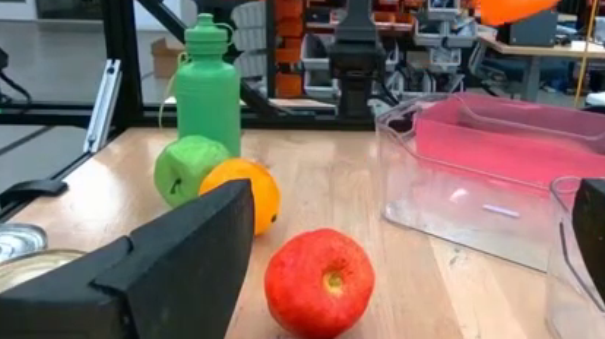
> The red apple is the target. Which way does the green bottle have to move in the image to reach it, right or left?
Right
> When the red apple is moved over to the green bottle, does it end up farther from the camera or closer to it?
Farther
> To reach the red apple, which vertical direction in the picture must the green bottle travel?
Down
